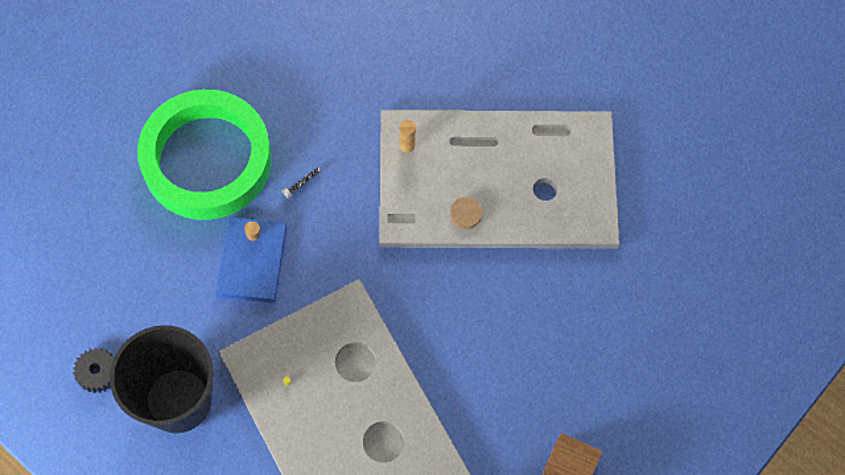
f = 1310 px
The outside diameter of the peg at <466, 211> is 1.0 inches.
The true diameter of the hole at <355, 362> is 1.2 inches.
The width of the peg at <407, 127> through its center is 0.5 inches.
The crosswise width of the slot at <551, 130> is 0.4 inches.
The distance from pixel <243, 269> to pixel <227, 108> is 5.2 inches.
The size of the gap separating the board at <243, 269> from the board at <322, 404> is 0.7 inches.
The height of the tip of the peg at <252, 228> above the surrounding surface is 0.5 inches.
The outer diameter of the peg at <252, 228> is 0.5 inches.
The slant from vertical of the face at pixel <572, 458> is 90 deg.
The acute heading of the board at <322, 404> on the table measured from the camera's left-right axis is 61 deg.
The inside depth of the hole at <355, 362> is 0.3 inches.
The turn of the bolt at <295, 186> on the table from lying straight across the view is 40 deg.
